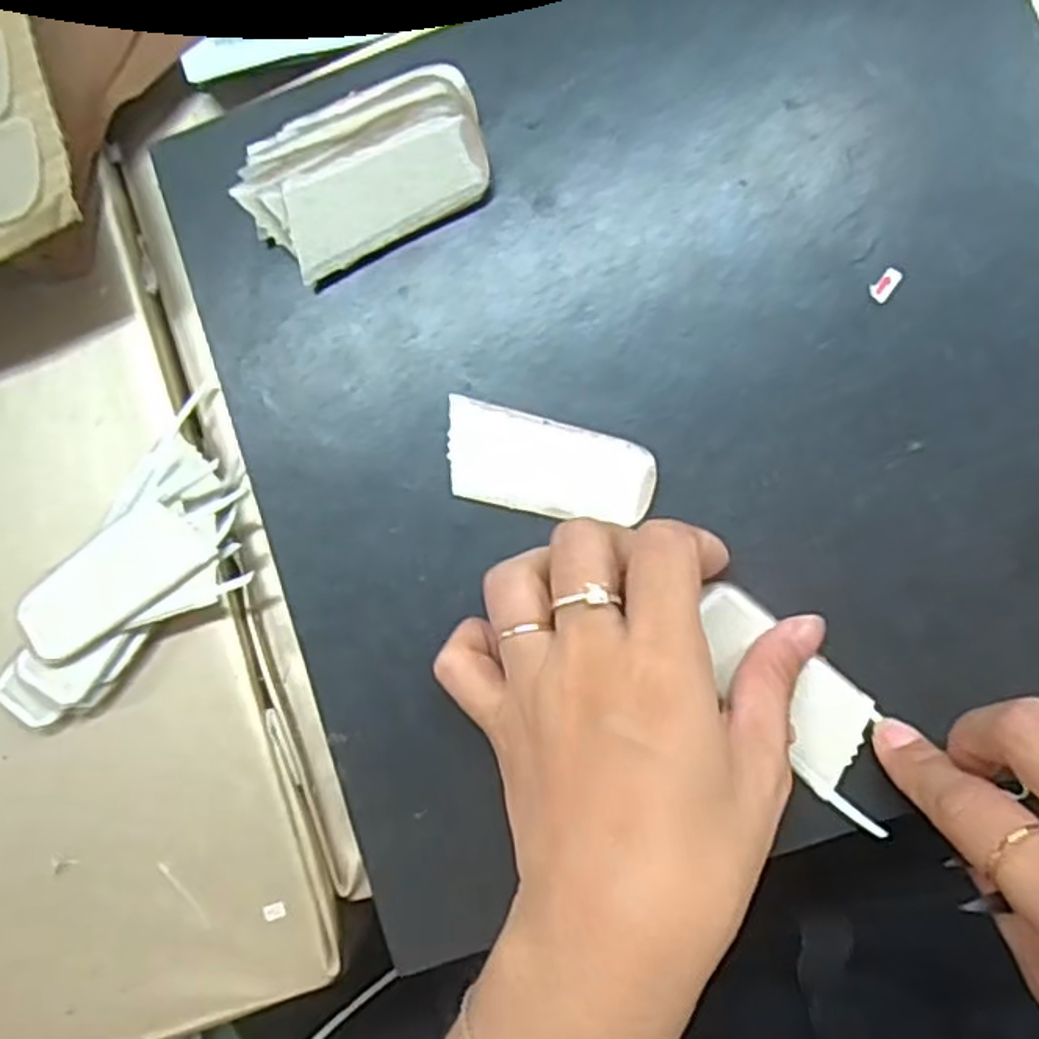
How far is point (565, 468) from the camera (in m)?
0.29
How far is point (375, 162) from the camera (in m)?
0.29
